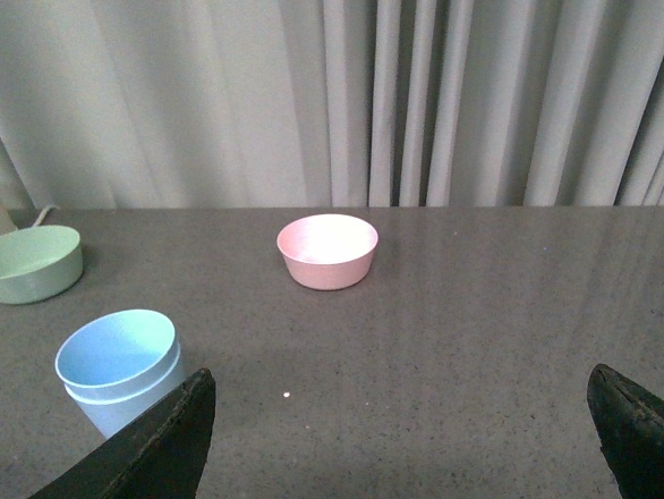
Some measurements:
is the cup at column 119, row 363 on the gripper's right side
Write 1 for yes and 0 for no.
0

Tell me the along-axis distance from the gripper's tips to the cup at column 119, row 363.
7.5 in

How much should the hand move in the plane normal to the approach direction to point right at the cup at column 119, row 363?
left by 7.8 in, then down by 6.4 in

